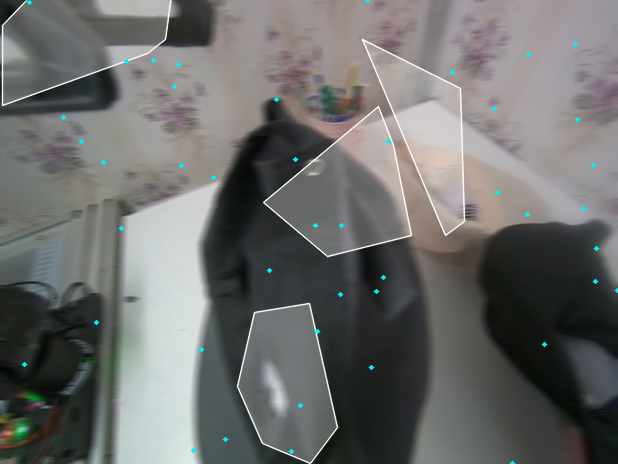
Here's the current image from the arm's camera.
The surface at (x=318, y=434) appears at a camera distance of 2.5 in.
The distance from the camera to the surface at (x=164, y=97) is 19.0 in.
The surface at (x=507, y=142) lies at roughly 20.9 in from the camera.
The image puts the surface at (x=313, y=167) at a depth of 4.4 in.
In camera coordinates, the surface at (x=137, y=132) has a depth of 19.7 in.
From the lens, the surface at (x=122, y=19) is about 4.8 in away.
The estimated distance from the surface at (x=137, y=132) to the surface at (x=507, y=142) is 28.0 in.
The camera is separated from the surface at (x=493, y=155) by 19.6 in.
